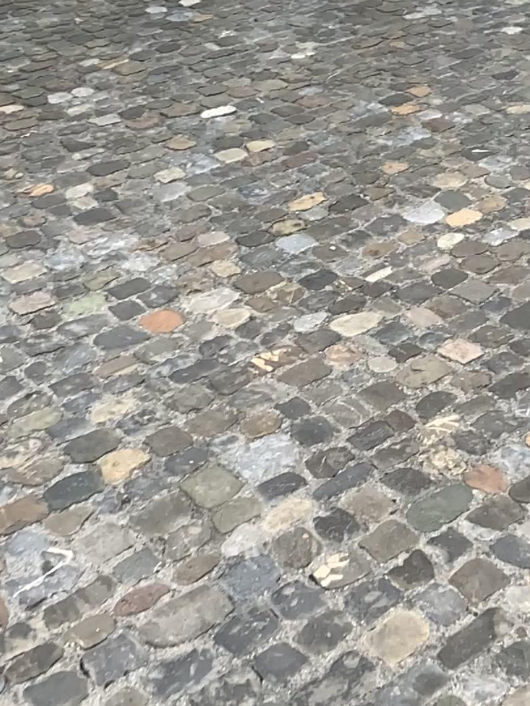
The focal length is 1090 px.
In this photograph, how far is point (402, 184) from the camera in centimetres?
330

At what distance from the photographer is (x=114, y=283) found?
2.84 metres

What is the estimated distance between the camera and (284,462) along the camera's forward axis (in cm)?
222

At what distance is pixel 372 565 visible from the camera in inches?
77.8

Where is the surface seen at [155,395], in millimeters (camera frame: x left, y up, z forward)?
(241, -95, 2421)

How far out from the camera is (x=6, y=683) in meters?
1.78

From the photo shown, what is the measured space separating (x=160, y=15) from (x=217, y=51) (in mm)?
596

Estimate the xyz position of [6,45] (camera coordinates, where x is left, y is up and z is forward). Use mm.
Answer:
(1066, 1269, 4535)

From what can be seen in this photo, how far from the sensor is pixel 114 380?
2.47 meters

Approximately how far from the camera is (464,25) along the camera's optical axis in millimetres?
4639

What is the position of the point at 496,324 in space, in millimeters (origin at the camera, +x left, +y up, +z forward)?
(-561, 71, 2632)

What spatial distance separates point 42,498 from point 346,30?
10.0 ft

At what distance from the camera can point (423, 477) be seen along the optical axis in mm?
2172

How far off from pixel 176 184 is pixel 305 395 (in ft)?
3.83

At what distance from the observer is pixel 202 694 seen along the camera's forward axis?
1.75m
